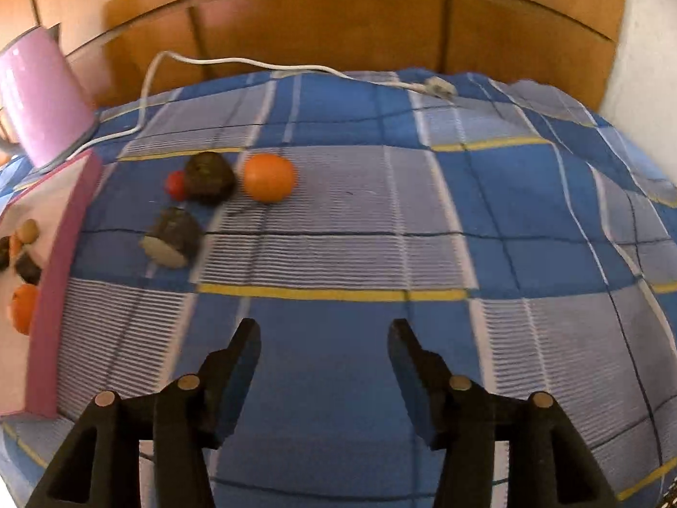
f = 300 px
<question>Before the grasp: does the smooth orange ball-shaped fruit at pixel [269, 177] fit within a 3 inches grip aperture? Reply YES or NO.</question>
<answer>YES</answer>
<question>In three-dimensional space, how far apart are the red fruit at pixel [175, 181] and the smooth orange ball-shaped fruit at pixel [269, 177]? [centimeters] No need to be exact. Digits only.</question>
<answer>9</answer>
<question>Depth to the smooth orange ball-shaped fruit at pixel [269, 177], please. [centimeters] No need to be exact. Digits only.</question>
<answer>20</answer>
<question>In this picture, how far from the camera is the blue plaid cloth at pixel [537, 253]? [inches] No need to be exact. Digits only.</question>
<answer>7</answer>
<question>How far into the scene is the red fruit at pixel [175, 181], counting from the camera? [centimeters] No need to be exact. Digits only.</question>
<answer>22</answer>
